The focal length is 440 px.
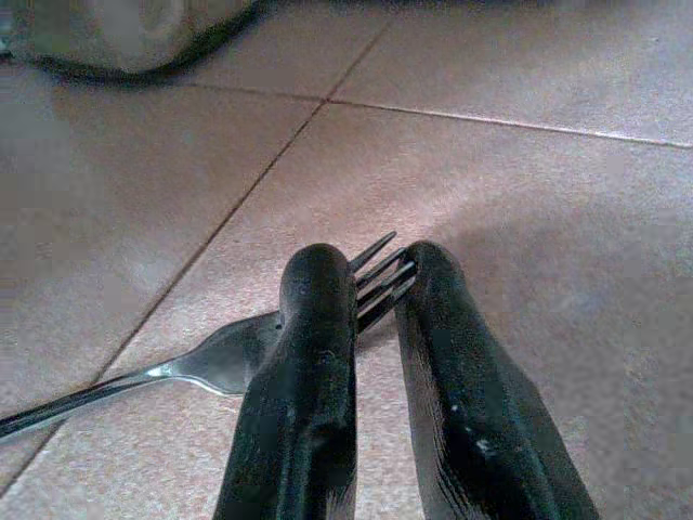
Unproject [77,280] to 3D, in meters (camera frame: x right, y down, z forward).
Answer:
(-0.091, 0.007, 0.146)

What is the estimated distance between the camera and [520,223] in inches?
5.35

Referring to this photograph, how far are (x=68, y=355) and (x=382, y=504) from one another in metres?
0.10

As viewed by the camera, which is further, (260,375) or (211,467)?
(211,467)

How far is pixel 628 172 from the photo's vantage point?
0.14m

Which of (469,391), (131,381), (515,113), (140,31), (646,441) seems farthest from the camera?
(140,31)

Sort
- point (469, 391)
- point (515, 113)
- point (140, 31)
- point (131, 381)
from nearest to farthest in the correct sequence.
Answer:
point (469, 391)
point (131, 381)
point (515, 113)
point (140, 31)

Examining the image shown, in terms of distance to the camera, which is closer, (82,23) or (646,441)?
(646,441)

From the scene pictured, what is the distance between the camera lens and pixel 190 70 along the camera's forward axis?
230 millimetres

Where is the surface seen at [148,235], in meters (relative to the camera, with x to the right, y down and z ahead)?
(-0.072, -0.009, 0.156)

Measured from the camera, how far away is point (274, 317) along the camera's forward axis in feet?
0.41

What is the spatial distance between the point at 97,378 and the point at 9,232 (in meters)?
0.09

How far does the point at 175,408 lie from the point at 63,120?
0.18 m

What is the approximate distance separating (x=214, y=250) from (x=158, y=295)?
2.3 centimetres

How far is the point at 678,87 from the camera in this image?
6.66 inches

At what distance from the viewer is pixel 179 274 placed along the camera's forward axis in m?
0.14

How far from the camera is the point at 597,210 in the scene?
5.33 inches

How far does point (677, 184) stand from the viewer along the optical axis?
13.8cm

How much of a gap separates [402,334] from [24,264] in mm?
140

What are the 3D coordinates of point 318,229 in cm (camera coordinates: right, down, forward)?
(-1.0, -1.0, 14.7)

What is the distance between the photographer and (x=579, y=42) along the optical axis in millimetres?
198

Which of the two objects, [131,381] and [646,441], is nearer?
[646,441]

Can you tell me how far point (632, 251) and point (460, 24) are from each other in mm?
158
